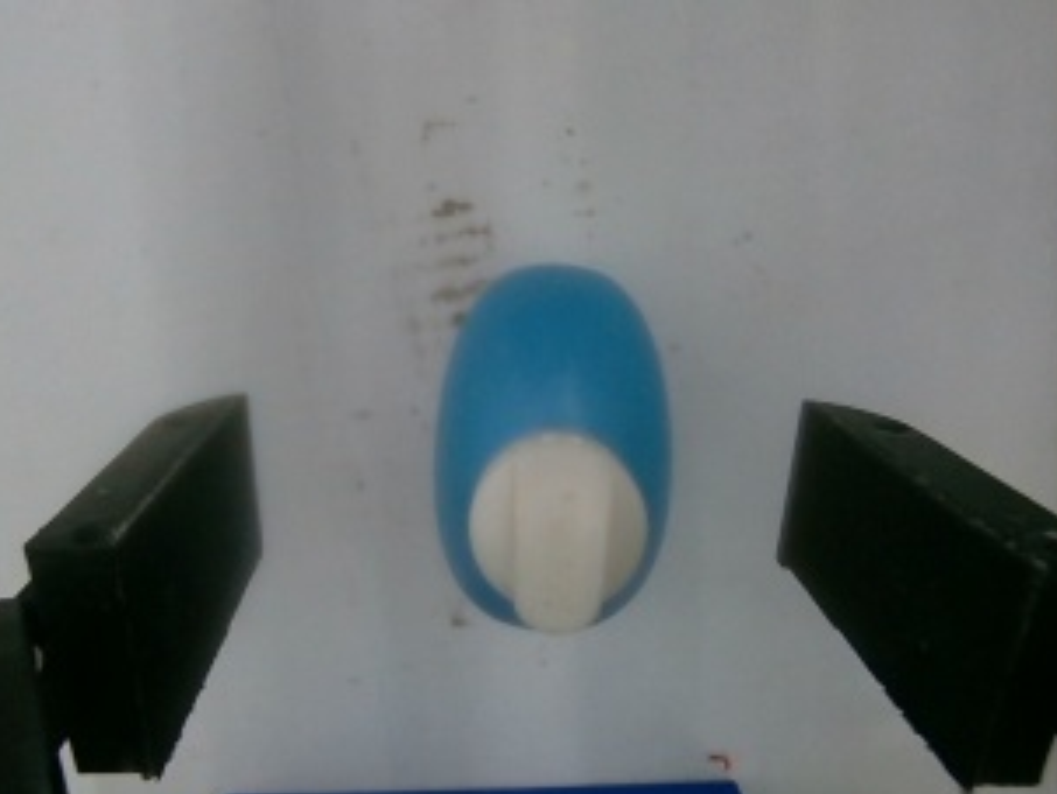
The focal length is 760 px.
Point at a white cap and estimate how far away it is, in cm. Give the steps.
Position in the image: (561, 522)
Opposite edges: (500, 454), (613, 593)
Apparent span = √((613 − 500)² + (593 − 454)²) = 179 px
Actual span ≈ 3.2 cm
Distance = focal length × actual span ÷ apparent span = 760 × 3.2 ÷ 179 = 13.6 cm
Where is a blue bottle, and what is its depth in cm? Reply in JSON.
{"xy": [554, 424], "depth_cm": 15.0}
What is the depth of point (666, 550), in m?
0.33
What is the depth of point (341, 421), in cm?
33.3
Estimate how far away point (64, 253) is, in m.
0.33
